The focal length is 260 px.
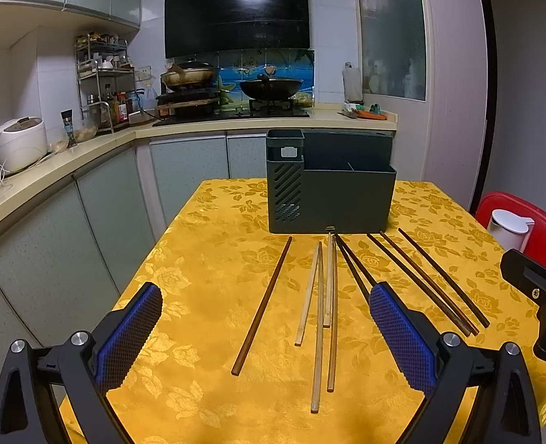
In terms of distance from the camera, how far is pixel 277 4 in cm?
105.5

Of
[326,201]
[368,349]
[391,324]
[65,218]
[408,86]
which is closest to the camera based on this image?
[391,324]

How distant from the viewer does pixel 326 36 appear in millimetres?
1255

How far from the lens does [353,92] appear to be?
1.328 m

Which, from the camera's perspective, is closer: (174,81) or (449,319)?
(449,319)

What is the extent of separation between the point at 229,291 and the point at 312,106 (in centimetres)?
143.6

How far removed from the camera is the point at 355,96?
133.5 cm

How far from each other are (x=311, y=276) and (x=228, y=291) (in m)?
0.111

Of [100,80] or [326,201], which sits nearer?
[326,201]

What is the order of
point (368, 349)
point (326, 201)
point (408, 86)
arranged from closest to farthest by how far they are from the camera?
point (368, 349), point (326, 201), point (408, 86)

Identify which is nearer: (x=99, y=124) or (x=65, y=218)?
(x=65, y=218)

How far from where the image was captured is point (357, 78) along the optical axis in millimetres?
1281

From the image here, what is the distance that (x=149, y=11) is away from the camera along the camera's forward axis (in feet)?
3.607

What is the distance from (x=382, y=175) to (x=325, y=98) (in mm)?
1303

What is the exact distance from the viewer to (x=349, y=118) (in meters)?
1.088

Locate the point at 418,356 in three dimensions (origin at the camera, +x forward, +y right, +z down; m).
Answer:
(0.065, 0.048, 0.044)

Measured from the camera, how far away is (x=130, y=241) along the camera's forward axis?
3.365 ft

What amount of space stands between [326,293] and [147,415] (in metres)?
0.245

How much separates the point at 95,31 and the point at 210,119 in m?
0.955

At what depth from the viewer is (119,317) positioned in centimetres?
7.6

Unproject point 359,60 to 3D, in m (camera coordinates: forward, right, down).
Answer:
(1.319, 0.556, -1.009)

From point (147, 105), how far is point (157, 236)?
0.802m

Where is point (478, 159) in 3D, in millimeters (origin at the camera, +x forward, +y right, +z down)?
(793, 860, -250)
